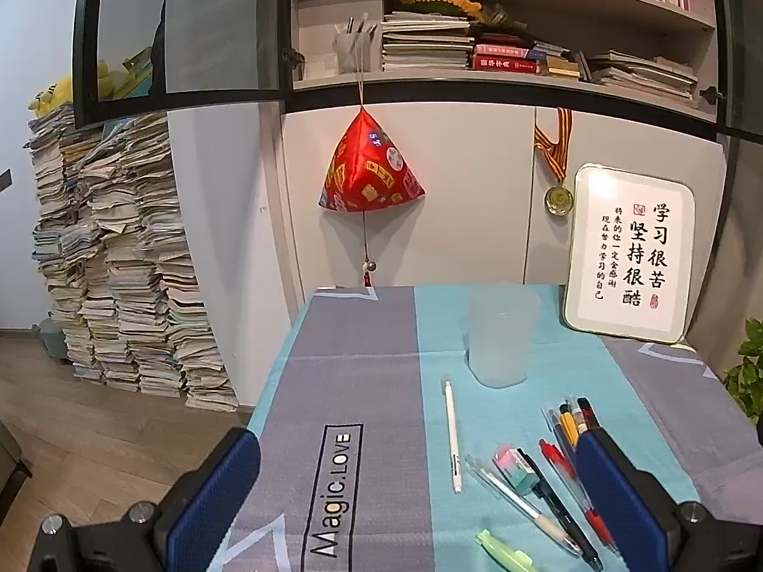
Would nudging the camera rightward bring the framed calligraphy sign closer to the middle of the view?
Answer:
yes
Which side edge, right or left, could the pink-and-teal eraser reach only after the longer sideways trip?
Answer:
left
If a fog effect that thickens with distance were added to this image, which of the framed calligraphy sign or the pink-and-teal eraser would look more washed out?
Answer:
the framed calligraphy sign
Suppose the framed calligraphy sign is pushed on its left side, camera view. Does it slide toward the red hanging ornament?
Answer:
no
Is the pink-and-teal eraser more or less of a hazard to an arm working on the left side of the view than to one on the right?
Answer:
less
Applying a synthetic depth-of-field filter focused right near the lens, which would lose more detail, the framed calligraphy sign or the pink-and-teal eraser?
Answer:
the framed calligraphy sign
